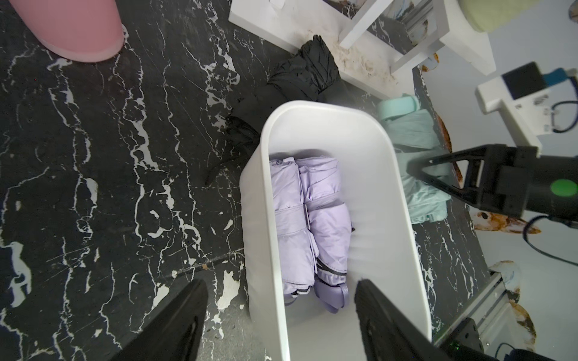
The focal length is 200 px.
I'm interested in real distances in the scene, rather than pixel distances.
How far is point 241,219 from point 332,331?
0.564ft

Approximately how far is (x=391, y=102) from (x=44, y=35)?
15.70 inches

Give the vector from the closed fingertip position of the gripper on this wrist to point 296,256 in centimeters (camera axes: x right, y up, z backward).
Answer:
(1.6, -3.5, -13.7)

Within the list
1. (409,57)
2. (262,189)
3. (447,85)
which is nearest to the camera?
(262,189)

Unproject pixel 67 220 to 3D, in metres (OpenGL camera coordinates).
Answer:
(-0.211, -0.041, -0.197)

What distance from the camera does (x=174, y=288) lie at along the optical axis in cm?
22.4

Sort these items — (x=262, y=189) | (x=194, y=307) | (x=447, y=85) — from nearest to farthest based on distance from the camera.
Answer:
(x=194, y=307), (x=262, y=189), (x=447, y=85)

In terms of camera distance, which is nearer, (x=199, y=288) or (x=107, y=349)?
(x=199, y=288)

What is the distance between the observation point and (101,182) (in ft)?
0.706

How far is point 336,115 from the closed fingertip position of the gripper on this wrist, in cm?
16.6

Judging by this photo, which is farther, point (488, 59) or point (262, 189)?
point (488, 59)

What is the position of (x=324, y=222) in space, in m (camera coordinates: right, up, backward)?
(0.052, -0.054, -0.252)

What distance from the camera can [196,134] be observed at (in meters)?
0.268

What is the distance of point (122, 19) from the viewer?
0.257 meters

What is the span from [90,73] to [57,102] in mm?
45

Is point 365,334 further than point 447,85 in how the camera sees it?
No

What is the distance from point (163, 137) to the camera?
0.821 feet

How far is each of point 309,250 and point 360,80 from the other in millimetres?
350

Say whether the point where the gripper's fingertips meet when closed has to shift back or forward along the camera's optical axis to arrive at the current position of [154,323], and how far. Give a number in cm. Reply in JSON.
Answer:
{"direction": "back", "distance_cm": 2.9}

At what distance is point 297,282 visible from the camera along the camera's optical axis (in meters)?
0.229

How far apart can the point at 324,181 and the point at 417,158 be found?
0.127 meters

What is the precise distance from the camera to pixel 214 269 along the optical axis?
0.244 metres

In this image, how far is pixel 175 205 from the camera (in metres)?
0.241

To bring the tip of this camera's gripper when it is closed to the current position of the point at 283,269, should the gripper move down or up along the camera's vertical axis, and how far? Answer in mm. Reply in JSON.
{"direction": "down", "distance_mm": 49}

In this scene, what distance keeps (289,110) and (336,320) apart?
24.6cm

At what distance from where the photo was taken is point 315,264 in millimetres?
255

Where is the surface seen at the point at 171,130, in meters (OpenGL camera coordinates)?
(-0.142, 0.055, -0.256)
